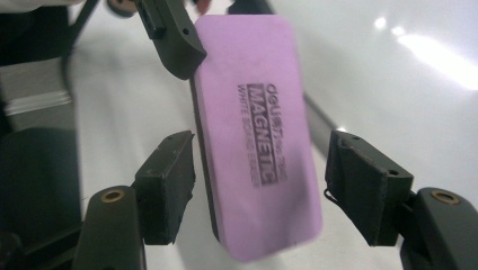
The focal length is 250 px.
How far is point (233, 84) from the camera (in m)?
0.096
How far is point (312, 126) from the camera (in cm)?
23.8
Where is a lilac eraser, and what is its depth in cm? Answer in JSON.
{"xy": [248, 84], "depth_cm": 9.8}
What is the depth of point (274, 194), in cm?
9.7
